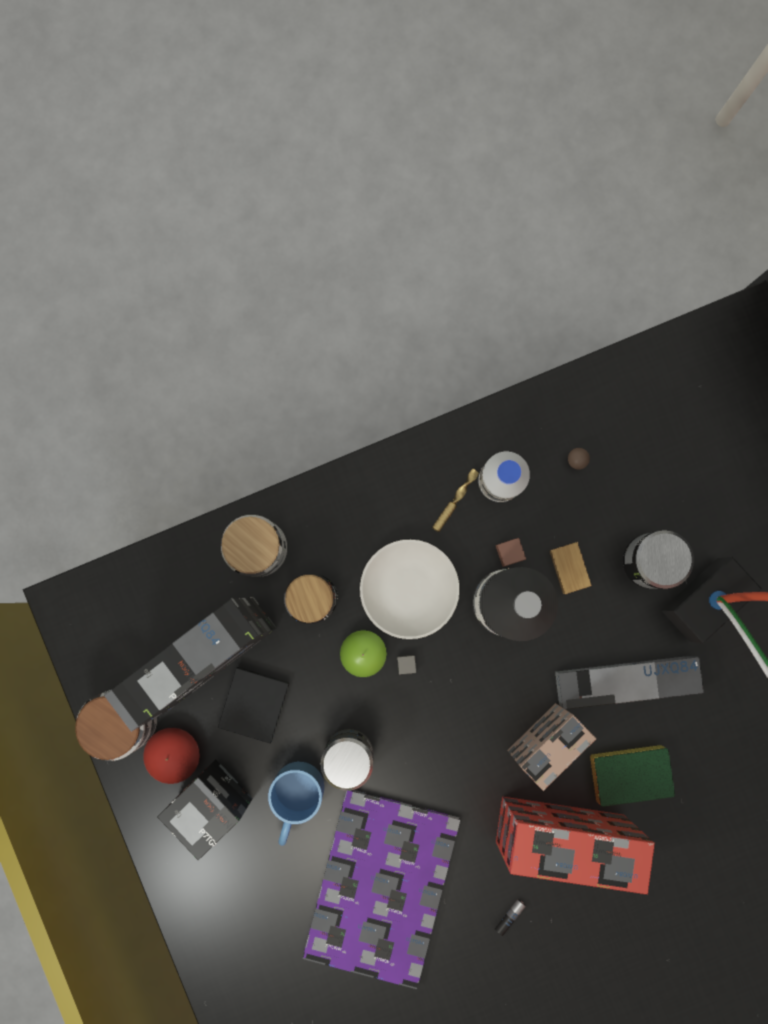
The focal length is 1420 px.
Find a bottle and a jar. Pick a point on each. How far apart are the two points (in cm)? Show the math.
Bottle: pixel (504, 476), depth ≈ 180.1 cm
Jar: pixel (310, 598), depth ≈ 178.7 cm
Offset in the image plane ≈ 28.9 cm
Depth offset = 180.1 - 178.7 = 1.4 cm
Straight-line distance = √(offset in the image plane² + depth offset²) = √(28.9² + 1.4²) = 28.9 cm
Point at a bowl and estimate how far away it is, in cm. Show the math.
Position in the image: (409, 589)
Edge pixels: (360, 589), (458, 589)
Apparent span = 458 - 360 = 98 px
Actual span ≈ 13.1 cm
Distance from the camera = focal length · actual span / apparent span = 1420 · 13.1 / 98 = 189.8 cm
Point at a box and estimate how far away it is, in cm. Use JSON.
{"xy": [574, 845], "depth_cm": 169.4}
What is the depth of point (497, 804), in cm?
191.2
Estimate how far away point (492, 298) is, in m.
2.676
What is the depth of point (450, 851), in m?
1.886
